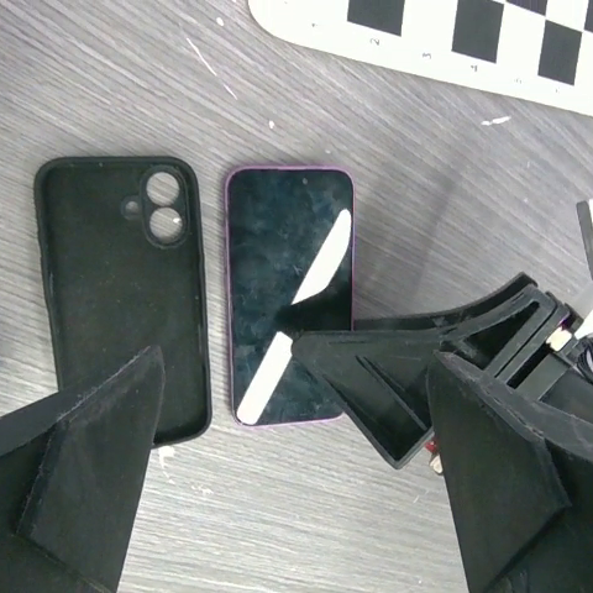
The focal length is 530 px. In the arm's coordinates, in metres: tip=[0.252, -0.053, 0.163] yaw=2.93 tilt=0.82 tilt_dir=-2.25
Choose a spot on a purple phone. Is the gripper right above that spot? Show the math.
Purple phone: at (288, 292)
Spot straight below the gripper: (174, 293)
Gap right in the picture ≈ 0.064 m
Gap up in the picture ≈ -0.004 m
Picture right, in the arm's axes = (cos(yaw), sin(yaw)) = (cos(2.93), sin(2.93)) = (-0.978, 0.210)
Picture up, in the arm's axes = (-sin(yaw), cos(yaw)) = (-0.210, -0.978)
Move = gap right × picture right + gap up × picture up = 0.064 × (-0.978, 0.210) + (-0.004) × (-0.210, -0.978) = (-0.062, 0.017) m
New position = tip + move = (0.252, -0.053) + (-0.062, 0.017) = (0.190, -0.036) m
Distance to move = √((-0.062)² + 0.017²) = 0.064 m
Lined up (within 0.02 m)? 0.064 ≥ 0.02, so no
